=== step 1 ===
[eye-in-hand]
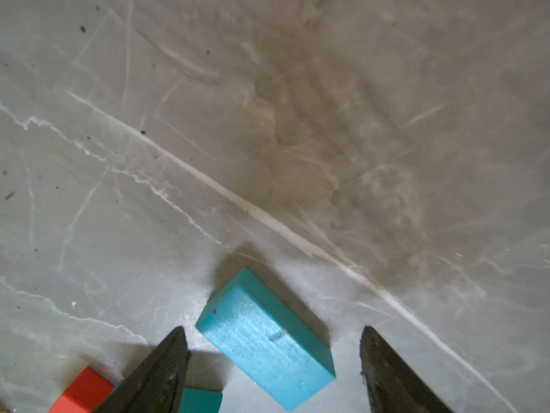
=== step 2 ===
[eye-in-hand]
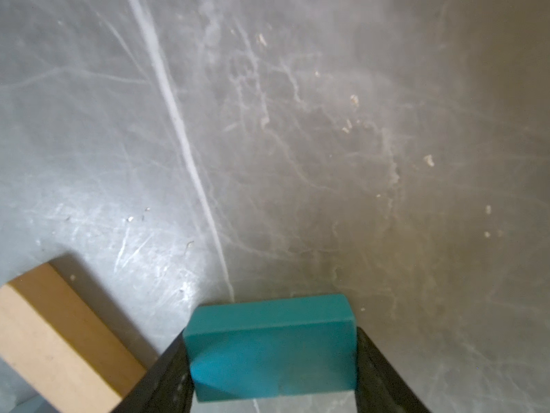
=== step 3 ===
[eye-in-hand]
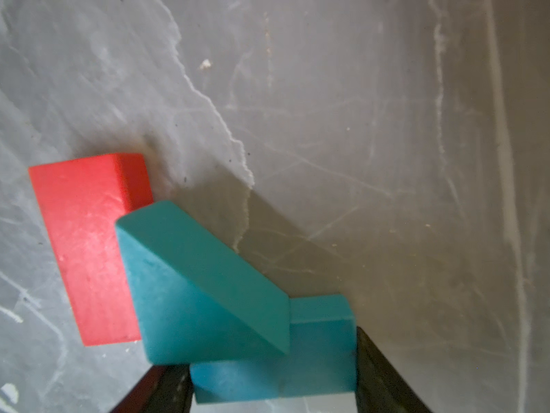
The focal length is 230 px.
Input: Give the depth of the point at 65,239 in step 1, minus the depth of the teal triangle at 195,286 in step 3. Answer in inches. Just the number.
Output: 2.0
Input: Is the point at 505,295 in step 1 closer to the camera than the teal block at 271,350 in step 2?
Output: no
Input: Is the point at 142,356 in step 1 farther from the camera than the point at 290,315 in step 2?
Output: yes
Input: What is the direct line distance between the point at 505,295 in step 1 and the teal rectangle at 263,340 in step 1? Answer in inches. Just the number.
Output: 4.3
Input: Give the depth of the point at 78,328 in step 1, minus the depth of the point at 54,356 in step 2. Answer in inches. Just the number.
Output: 1.6
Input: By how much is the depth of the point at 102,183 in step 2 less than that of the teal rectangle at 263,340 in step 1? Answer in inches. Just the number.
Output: 0.8
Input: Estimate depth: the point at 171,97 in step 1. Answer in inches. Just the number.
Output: 3.7
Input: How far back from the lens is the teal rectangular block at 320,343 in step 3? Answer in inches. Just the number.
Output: 3.0
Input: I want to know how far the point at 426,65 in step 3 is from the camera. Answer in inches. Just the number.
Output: 3.1
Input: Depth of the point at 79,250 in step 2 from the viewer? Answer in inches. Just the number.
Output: 3.4
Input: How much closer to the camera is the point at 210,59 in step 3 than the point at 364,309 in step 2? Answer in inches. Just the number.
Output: 0.9
